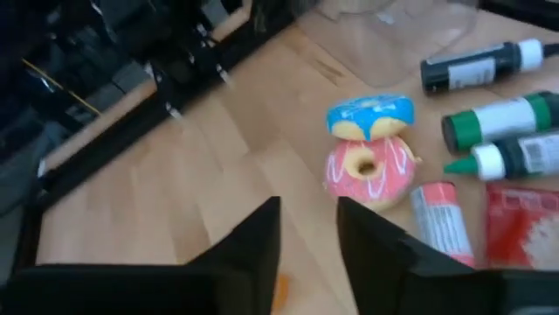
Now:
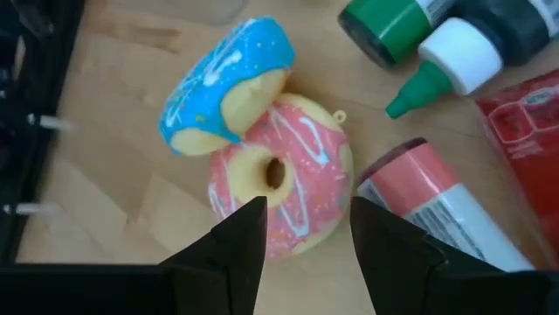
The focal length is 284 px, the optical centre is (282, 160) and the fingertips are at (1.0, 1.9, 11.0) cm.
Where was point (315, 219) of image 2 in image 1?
[383, 195]
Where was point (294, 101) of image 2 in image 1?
[400, 140]
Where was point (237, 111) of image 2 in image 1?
[379, 127]
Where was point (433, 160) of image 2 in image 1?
[453, 193]
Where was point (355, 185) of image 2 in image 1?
[410, 190]
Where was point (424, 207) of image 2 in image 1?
[441, 206]
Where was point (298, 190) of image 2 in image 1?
[382, 177]
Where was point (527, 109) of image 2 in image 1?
[505, 197]
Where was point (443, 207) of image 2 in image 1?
[449, 210]
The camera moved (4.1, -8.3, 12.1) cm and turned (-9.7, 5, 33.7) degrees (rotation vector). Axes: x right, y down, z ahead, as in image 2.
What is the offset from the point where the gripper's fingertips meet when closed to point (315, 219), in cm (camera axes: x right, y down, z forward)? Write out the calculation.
In image 1: (383, 195)
Lens distortion: small
Corrected for the turn = (383, 195) rotated by (9.7, -5, -33.7) degrees = (347, 95)
Shift in y = 95 - 219 = -124 px
Pixels from centre = 95 - 160 = -65 px
Depth = (focal length * move down - pixels from centre * move ahead) / shift = (284 * (-8.3) - (-65) * 12.1) / (-124) = (-2357.2 - (-786.5)) / (-124) = -1570.7 / (-124) = 12.7 cm
Right of the camera = (x - centre x) * depth / focal length = (315 - 282) * 12.7 / 284 = 1.5 cm
Down from the camera = (y - centre y) * depth / focal length = (219 - 160) * 12.7 / 284 = 2.6 cm
Offset = (right, down, depth) - fingertips = (1.5, 2.6, 12.7) - (1.0, 1.9, 11.0) = (0.5, 0.7, 1.7) cm
Would closing now pinch that exact spot? maybe
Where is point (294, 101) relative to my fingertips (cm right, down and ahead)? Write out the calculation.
In image 1: (400, 140)
Lens distortion: small
Corrected for the turn = (400, 140) rotated by (9.7, -5, -33.7) degrees = (333, 38)
Shift in y = 38 - 101 = -63 px
Pixels from centre = 38 - 160 = -122 px
Depth = (focal length * move down - pixels from centre * move ahead) / shift = (284 * (-8.3) - (-122) * 12.1) / (-63) = (-2357.2 - (-1476.2)) / (-63) = -881 / (-63) = 14.0 cm
Right of the camera = (x - centre x) * depth / focal length = (294 - 282) * 14.0 / 284 = 0.6 cm
Down from the camera = (y - centre y) * depth / focal length = (101 - 160) * 14.0 / 284 = -2.9 cm
Offset = (right, down, depth) - fingertips = (0.6, -2.9, 14.0) - (1.0, 1.9, 11.0) = (-0.4, -4.8, 3.0) cm
Would closing now pinch that exact spot? no
